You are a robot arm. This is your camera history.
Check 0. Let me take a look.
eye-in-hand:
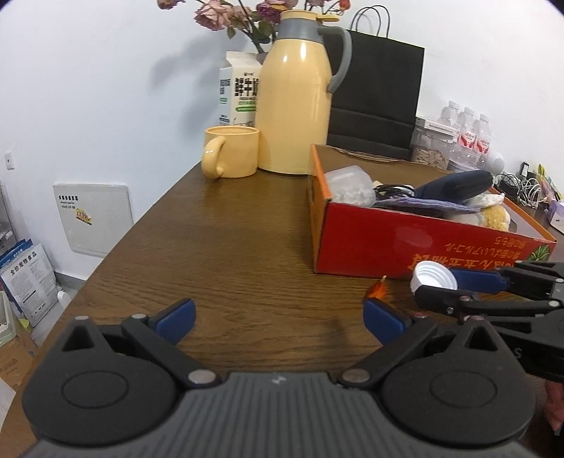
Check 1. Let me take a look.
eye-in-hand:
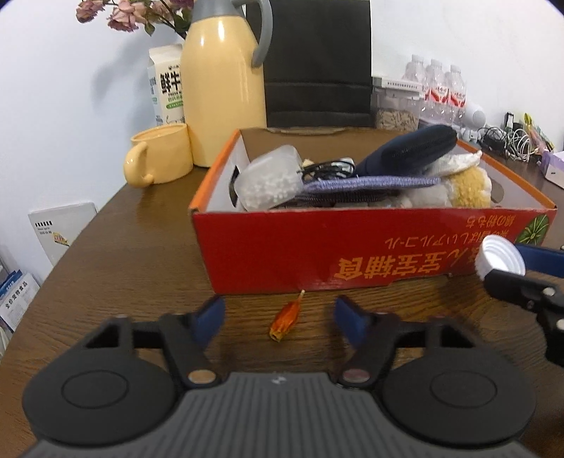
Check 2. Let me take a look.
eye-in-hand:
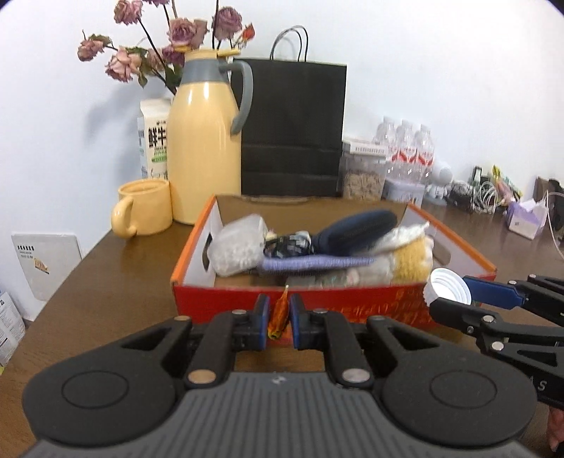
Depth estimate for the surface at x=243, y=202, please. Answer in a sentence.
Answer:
From the viewpoint of this photo, the surface at x=243, y=202 is 39.2 cm away.
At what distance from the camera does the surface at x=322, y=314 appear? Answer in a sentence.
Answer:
The distance from the camera to the surface at x=322, y=314 is 10.2 cm.
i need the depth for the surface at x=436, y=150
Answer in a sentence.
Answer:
The surface at x=436, y=150 lies at roughly 69.2 cm from the camera.
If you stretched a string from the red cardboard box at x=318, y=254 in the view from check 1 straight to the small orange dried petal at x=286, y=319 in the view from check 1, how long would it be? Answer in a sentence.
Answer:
The estimated distance from the small orange dried petal at x=286, y=319 in the view from check 1 to the red cardboard box at x=318, y=254 in the view from check 1 is 4.5 cm.
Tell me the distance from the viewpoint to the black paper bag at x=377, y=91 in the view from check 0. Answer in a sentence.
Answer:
In camera coordinates, the black paper bag at x=377, y=91 in the view from check 0 has a depth of 50.4 cm.
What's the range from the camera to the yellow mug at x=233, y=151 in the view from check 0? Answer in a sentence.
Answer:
Along the camera's viewing axis, the yellow mug at x=233, y=151 in the view from check 0 is 40.6 cm out.
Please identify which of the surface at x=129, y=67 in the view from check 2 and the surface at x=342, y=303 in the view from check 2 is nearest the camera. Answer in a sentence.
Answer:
Between the surface at x=129, y=67 in the view from check 2 and the surface at x=342, y=303 in the view from check 2, the one closer to the camera is the surface at x=342, y=303 in the view from check 2.
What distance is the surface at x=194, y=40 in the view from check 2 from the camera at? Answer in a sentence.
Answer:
Judging by eye, the surface at x=194, y=40 in the view from check 2 is 36.7 cm from the camera.
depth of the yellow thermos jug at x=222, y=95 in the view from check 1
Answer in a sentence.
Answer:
The yellow thermos jug at x=222, y=95 in the view from check 1 appears at a camera distance of 34.6 cm.
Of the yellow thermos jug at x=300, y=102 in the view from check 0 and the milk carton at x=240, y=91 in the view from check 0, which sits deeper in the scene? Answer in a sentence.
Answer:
Of the yellow thermos jug at x=300, y=102 in the view from check 0 and the milk carton at x=240, y=91 in the view from check 0, the more remote from the camera is the milk carton.
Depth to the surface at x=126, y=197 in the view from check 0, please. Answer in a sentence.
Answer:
Along the camera's viewing axis, the surface at x=126, y=197 in the view from check 0 is 79.0 cm out.
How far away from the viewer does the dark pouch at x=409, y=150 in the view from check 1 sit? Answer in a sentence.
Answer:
The dark pouch at x=409, y=150 in the view from check 1 sits 16.5 cm from the camera.
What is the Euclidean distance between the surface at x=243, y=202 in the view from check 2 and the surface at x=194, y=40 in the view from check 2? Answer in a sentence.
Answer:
Going straight from the surface at x=243, y=202 in the view from check 2 to the surface at x=194, y=40 in the view from check 2 covers 32.4 cm.
